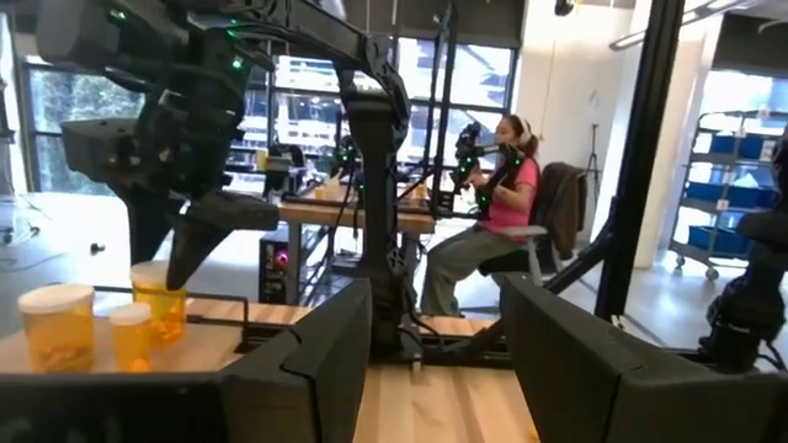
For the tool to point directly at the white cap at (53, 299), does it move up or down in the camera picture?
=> down
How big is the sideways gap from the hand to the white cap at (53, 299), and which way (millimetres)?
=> left: 275 millimeters
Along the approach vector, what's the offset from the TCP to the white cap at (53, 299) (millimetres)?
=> 167 millimeters
